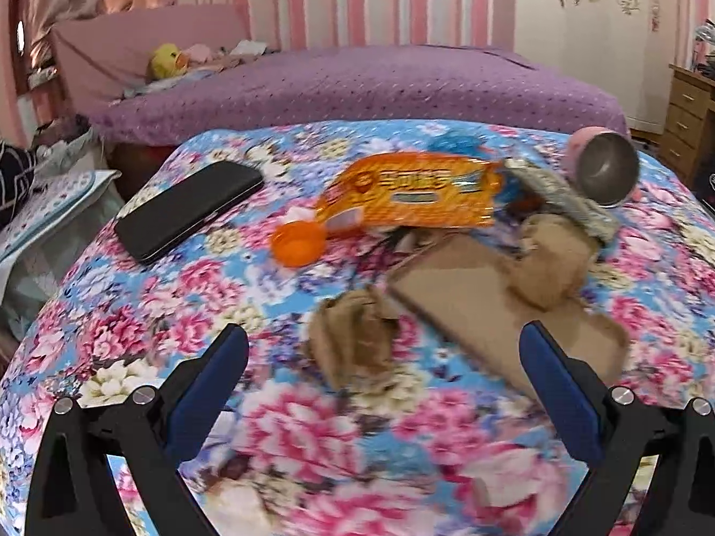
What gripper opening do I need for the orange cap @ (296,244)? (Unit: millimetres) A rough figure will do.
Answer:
about 41 mm
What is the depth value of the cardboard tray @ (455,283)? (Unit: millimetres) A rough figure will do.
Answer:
about 205 mm
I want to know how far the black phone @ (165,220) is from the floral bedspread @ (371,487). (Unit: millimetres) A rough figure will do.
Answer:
about 262 mm
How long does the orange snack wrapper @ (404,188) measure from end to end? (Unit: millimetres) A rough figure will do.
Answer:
about 138 mm
